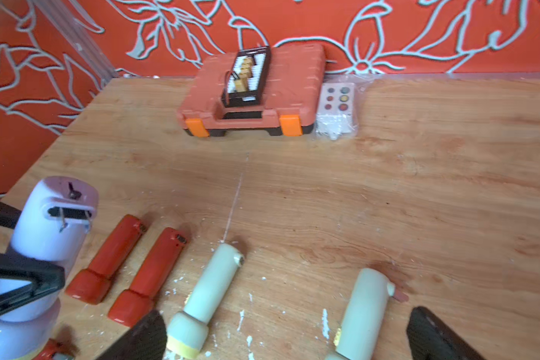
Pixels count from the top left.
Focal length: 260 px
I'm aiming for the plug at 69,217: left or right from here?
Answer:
left
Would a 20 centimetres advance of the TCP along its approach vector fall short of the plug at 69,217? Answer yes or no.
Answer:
No
